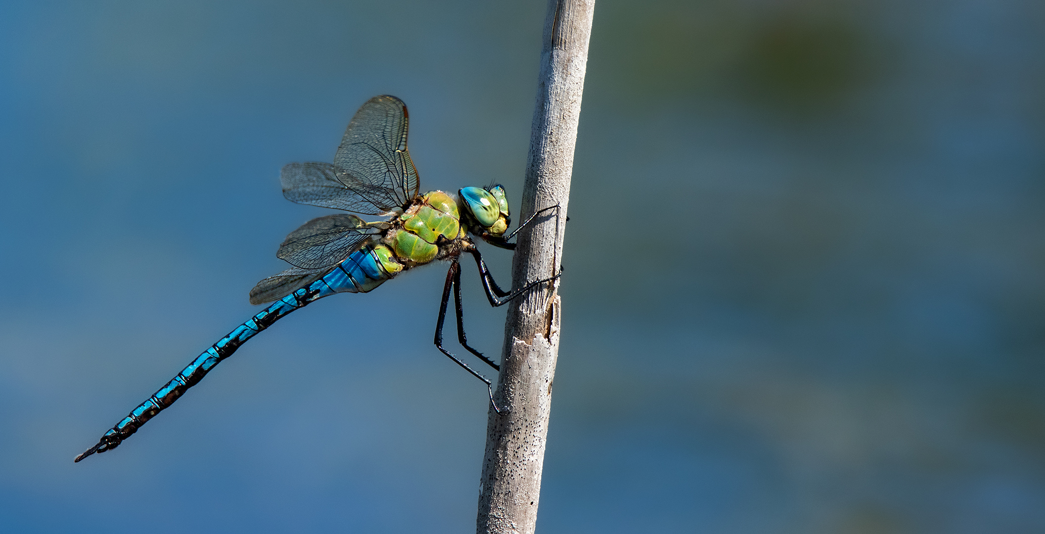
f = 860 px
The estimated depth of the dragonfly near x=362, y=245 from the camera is 12.9 centimetres.
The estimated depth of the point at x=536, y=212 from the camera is 10.0 centimetres.
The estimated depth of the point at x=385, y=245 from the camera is 12.8 centimetres.
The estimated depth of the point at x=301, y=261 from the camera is 12.9 centimetres.
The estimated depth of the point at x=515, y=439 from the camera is 9.9 centimetres.
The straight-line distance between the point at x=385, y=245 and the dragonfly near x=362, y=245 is 0.4 centimetres.
